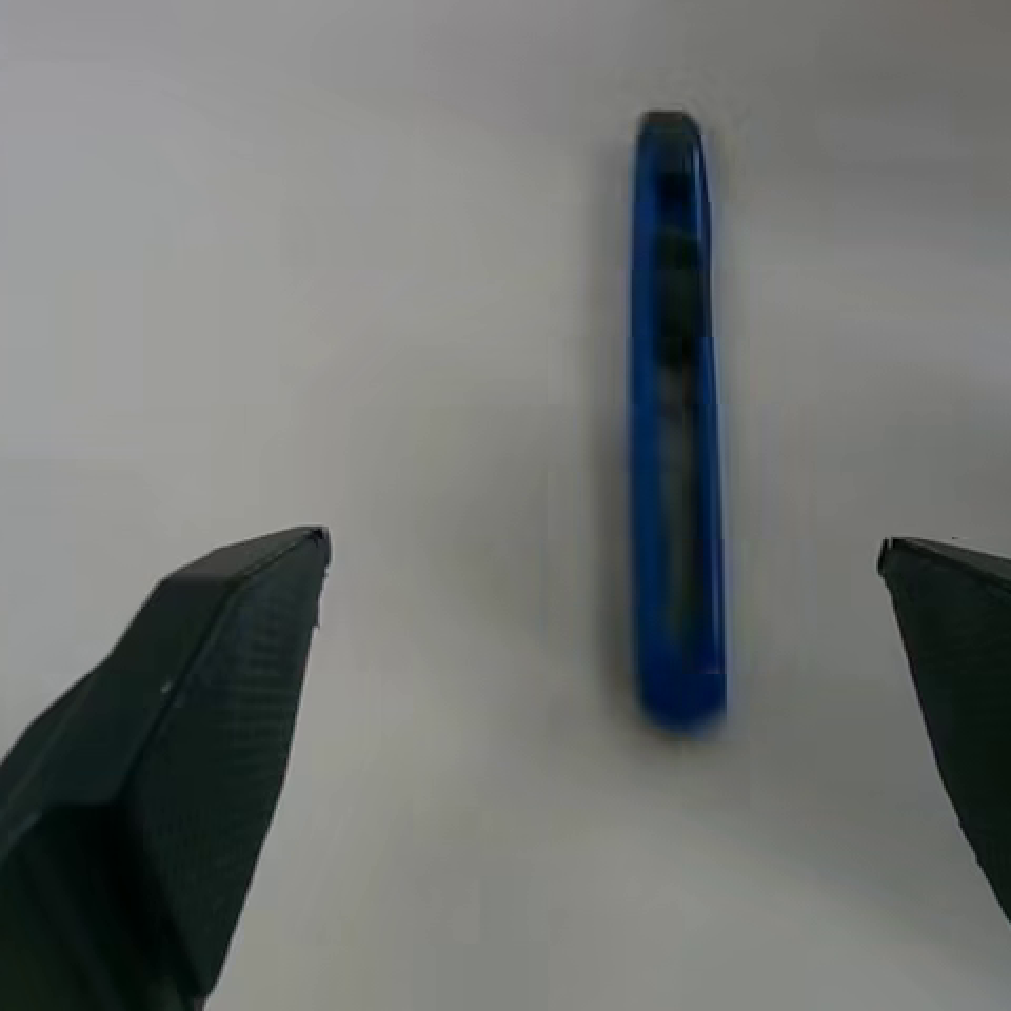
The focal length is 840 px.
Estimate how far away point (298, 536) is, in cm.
9.5
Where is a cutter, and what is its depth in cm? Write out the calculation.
Position in the image: (677, 424)
Edge pixels: (629, 422), (717, 419)
Apparent size = √((717 - 629)² + (422 - 419)²) = 88 px
Actual size ≈ 1.7 cm
Distance = focal length · actual size / apparent size = 840 · 1.7 / 88 = 16.2 cm
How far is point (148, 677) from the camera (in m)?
0.064
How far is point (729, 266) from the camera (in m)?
0.178
